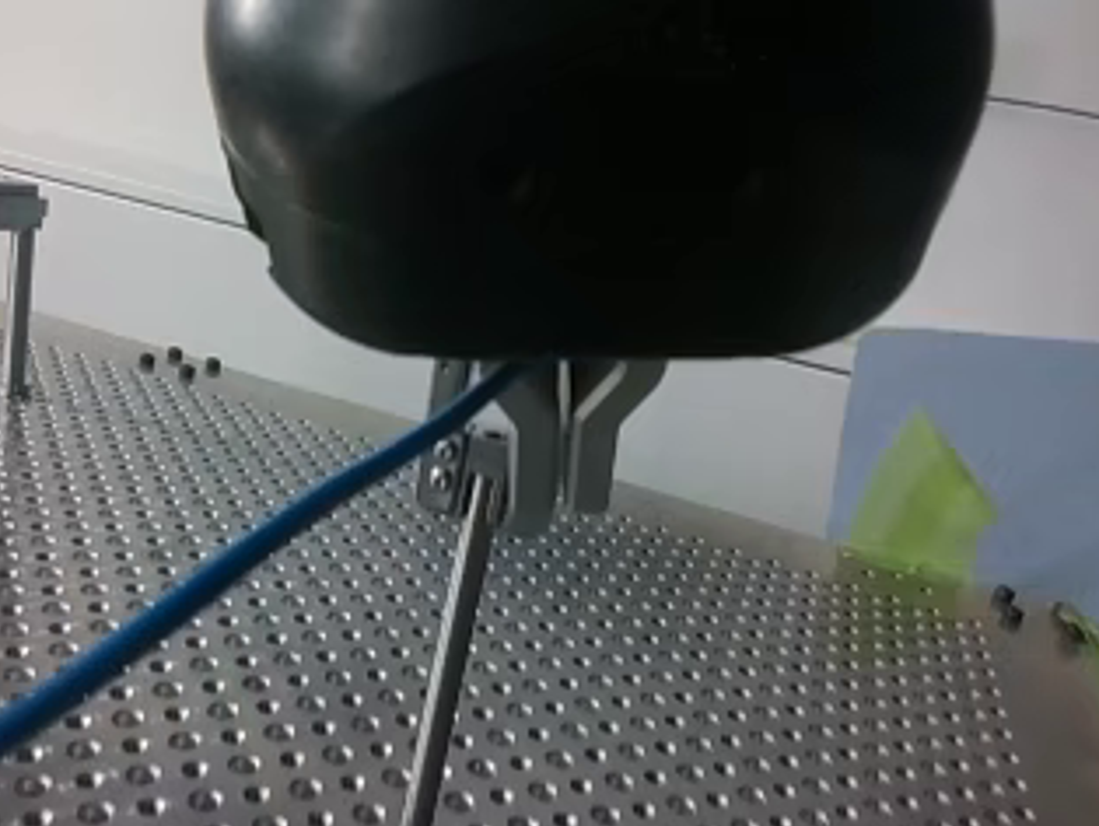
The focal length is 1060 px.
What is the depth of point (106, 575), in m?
0.403
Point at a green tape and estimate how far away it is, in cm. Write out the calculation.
Position in the image: (925, 512)
Edges: (874, 478), (987, 524)
Size in the image = √((987 − 874)² + (524 − 478)²) = 122 px
Actual size ≈ 6.7 cm
Depth = focal length × actual size / size in the image = 1060 × 6.7 / 122 = 58.2 cm
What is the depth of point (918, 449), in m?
0.607
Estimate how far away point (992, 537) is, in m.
0.745
